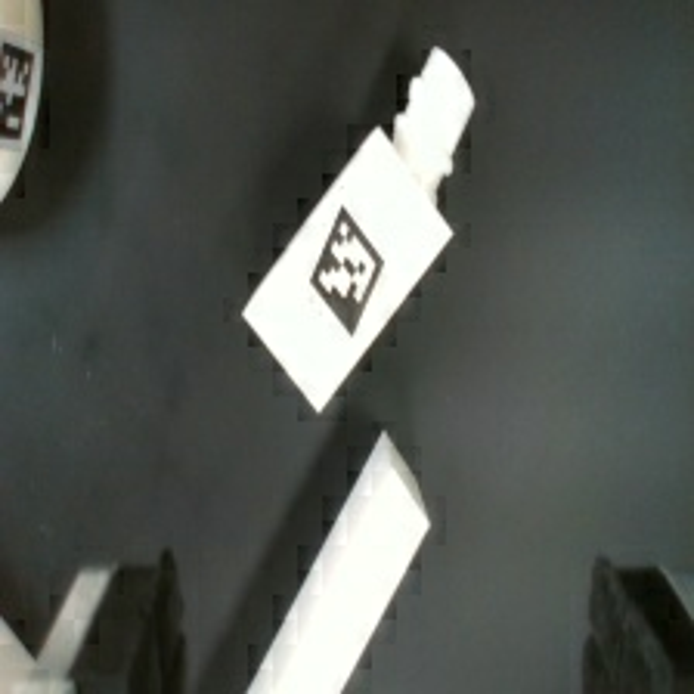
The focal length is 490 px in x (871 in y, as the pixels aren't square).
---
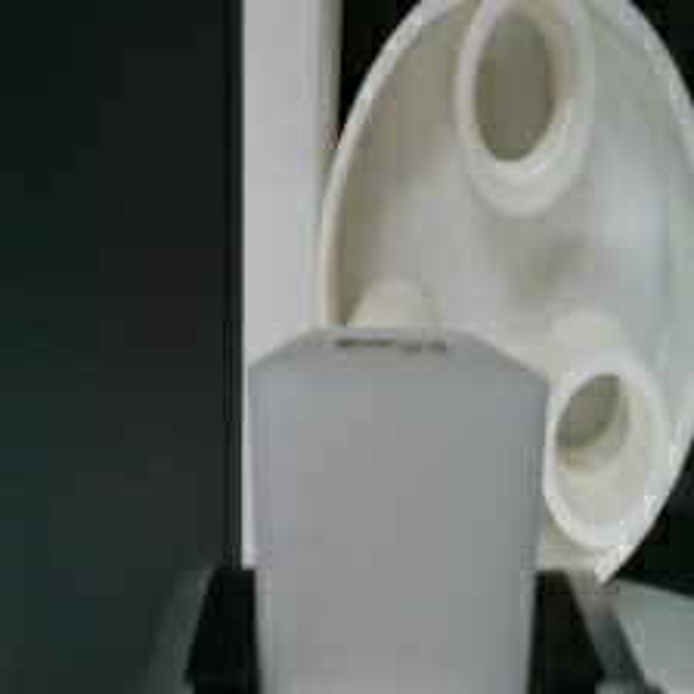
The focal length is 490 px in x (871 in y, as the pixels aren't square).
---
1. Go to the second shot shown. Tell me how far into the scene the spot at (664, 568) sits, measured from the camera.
0.165 m.
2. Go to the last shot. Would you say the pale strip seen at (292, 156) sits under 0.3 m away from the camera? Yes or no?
Yes.
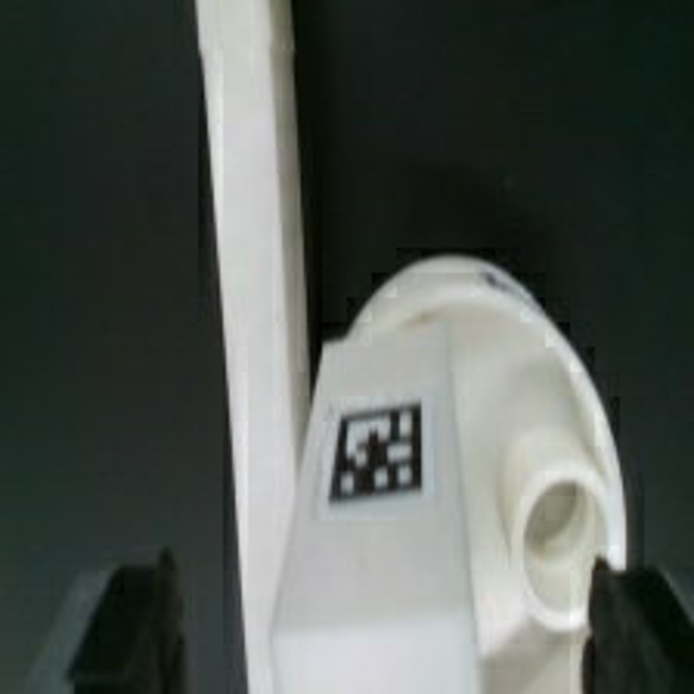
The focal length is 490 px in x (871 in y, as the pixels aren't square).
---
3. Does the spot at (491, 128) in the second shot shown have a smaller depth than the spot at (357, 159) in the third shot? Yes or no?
Yes.
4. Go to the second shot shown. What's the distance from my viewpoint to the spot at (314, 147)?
0.133 m.
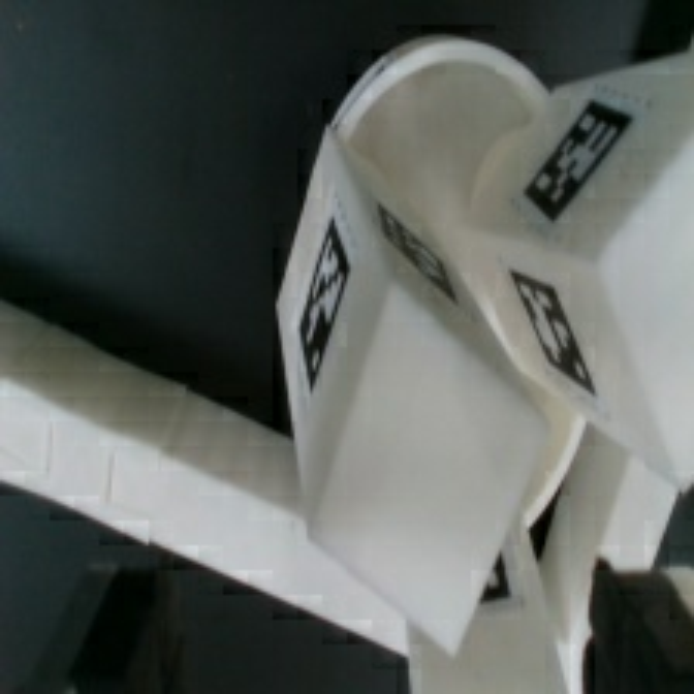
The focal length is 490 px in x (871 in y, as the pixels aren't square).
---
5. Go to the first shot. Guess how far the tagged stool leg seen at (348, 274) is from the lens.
0.178 m.
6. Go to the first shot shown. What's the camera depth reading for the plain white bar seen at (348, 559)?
0.196 m.
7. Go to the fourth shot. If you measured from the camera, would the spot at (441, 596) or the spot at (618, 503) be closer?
The spot at (441, 596).
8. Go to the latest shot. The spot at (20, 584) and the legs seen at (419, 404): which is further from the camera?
The spot at (20, 584).
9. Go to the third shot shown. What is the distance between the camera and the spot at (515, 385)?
0.165 m.
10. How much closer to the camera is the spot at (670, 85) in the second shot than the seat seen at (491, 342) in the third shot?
0.047 m.
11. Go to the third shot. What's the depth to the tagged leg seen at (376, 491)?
0.101 m.
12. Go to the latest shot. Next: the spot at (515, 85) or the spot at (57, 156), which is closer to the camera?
The spot at (515, 85).
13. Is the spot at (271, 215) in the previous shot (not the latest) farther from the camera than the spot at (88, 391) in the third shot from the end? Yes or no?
No.
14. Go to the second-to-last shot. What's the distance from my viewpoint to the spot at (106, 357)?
0.194 m.
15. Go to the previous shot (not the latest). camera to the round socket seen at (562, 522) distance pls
0.173 m.
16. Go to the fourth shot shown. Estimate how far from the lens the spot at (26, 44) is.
0.168 m.
